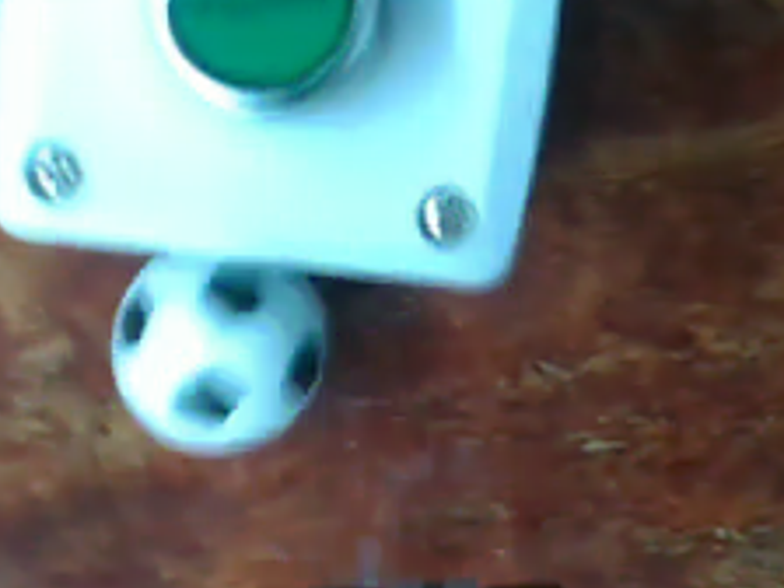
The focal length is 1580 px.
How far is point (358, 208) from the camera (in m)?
0.209
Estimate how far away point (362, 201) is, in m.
0.209
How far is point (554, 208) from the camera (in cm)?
28.3
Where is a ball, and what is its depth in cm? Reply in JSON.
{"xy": [218, 323], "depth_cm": 24.5}
